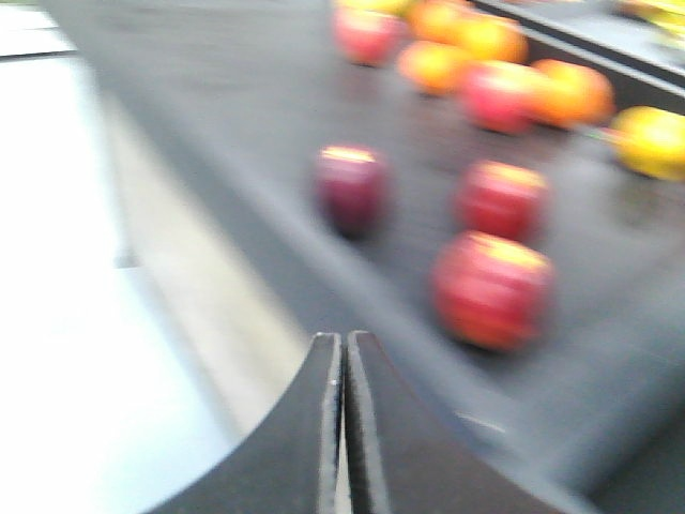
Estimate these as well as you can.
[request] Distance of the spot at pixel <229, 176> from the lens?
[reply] It's roughly 46.7 centimeters from the lens.
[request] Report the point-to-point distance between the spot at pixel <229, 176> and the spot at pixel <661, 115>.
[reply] It comes to 55.7 centimeters.
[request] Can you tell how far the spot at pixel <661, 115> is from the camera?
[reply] 67.7 centimeters or so.
